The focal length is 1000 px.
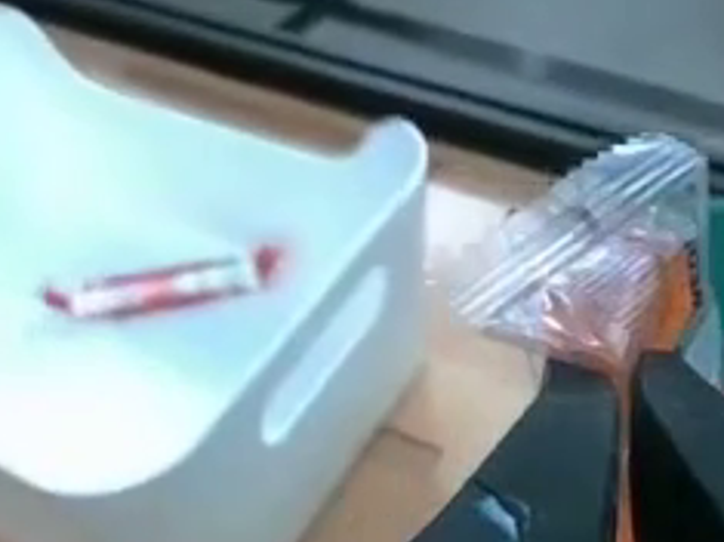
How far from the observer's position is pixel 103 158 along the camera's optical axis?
1.288 feet

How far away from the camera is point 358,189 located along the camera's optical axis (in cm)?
31.7

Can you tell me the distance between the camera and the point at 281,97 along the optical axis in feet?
1.471

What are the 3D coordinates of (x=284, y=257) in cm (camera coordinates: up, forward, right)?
(0.5, 35.9, -2.5)

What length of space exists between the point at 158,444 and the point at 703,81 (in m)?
1.682

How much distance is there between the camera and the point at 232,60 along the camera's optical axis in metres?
0.458

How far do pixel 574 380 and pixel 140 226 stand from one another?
0.317 metres

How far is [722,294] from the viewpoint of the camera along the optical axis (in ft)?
0.857

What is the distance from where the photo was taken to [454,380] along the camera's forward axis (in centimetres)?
32.8

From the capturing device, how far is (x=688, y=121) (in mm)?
1729

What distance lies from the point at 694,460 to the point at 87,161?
35.0 centimetres

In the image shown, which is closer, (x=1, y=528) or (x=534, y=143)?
(x=1, y=528)

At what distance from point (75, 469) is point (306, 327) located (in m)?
0.112

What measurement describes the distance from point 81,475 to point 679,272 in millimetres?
244

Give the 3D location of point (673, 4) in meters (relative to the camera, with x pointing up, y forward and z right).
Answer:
(0.551, 1.983, 0.641)

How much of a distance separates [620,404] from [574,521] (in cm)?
2.5

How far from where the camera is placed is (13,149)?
1.299 ft

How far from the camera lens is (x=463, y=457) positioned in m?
0.306

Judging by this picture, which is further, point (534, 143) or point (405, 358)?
point (534, 143)

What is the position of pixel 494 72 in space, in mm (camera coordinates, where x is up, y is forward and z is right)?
(383, 1915, 258)
